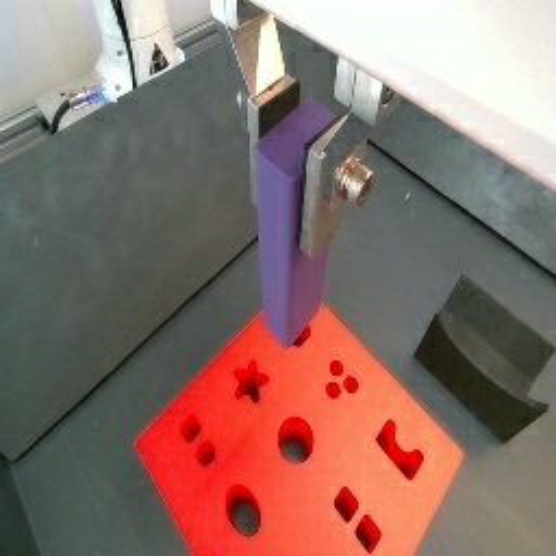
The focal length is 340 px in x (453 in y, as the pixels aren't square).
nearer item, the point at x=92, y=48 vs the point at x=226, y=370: point at x=226, y=370
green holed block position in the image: Not visible
